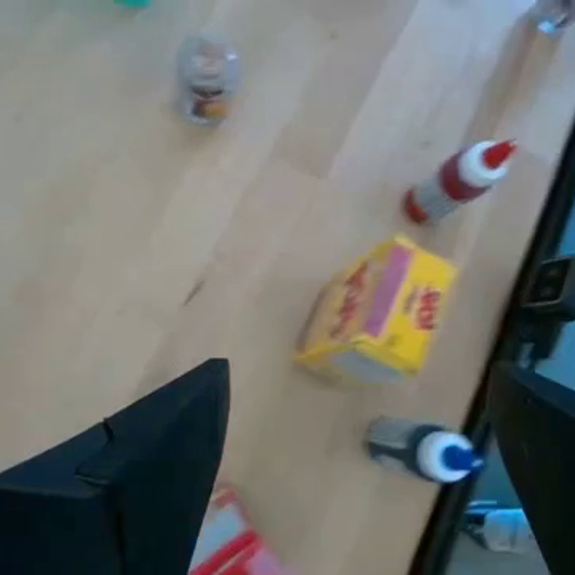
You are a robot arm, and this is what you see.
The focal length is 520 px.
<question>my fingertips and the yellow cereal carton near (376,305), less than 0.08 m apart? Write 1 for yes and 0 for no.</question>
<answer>0</answer>
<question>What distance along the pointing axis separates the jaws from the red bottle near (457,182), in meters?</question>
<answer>0.266</answer>
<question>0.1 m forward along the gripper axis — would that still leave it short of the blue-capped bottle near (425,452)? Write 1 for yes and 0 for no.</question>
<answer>1</answer>
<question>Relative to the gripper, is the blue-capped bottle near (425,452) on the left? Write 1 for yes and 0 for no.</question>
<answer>0</answer>
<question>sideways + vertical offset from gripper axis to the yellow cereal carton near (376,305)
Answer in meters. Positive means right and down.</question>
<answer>0.024, 0.044</answer>
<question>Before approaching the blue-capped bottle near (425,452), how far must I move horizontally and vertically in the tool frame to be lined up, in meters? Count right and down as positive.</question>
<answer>0.057, 0.136</answer>
